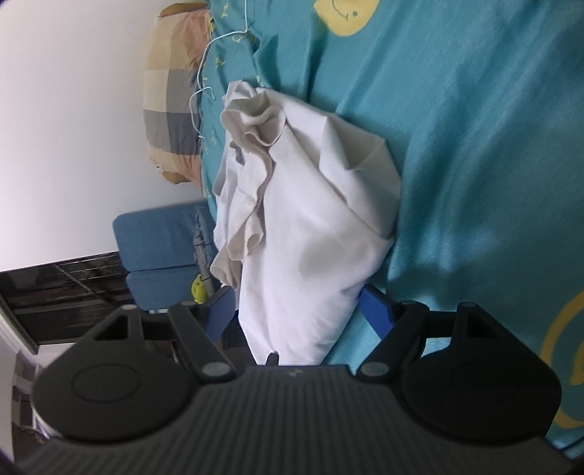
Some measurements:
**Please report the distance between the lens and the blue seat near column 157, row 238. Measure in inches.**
Somewhere near 56.0 in.

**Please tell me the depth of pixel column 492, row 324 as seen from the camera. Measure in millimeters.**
67 mm.

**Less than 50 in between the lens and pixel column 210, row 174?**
yes

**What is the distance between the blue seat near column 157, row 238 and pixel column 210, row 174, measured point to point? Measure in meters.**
I'd say 0.843 m.

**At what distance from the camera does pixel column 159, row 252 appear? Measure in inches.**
The camera is 57.3 in from pixel column 159, row 252.

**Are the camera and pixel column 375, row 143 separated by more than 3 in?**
yes

